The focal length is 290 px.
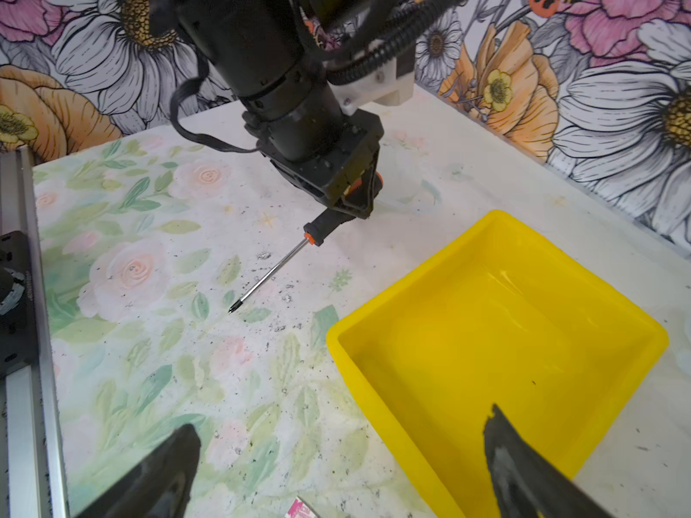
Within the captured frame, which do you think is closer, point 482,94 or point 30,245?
point 30,245

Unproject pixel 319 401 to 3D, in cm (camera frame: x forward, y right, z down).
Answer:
(27.9, -2.6, 13.2)

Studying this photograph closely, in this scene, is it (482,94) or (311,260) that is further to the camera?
(482,94)

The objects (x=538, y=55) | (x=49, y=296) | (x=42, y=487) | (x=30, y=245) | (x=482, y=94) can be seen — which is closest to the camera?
(x=42, y=487)

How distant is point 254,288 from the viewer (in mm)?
346

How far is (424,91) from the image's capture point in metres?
0.621

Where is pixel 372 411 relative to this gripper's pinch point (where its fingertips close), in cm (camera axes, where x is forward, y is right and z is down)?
(11.6, 2.2, 5.0)

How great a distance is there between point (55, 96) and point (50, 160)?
11.1 centimetres

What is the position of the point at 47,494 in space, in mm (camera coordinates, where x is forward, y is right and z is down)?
(236, -257, 189)

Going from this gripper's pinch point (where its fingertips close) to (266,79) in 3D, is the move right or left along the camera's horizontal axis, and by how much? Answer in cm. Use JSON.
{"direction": "left", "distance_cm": 4.2}

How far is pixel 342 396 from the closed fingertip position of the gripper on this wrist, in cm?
20.3

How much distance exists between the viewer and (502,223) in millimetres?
316

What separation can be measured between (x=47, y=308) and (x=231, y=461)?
0.942 feet

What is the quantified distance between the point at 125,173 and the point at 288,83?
0.432m

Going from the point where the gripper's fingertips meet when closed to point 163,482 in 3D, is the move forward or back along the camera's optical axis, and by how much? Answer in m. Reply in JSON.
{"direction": "back", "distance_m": 0.020}

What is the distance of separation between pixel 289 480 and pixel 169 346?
0.181m

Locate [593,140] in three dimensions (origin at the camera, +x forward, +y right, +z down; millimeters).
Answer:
(451, 376, -168)

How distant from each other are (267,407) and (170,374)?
0.108 m

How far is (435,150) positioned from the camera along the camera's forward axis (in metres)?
0.508

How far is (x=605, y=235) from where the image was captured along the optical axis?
0.404m

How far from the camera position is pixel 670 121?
0.378 metres

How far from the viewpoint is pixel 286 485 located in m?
0.241

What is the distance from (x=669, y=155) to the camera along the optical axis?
39.0 centimetres

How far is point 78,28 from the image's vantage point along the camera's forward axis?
45.4 cm

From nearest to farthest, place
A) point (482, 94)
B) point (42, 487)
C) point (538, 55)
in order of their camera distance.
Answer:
1. point (42, 487)
2. point (538, 55)
3. point (482, 94)

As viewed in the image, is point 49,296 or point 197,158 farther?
point 197,158

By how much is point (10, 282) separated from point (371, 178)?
16.42 inches
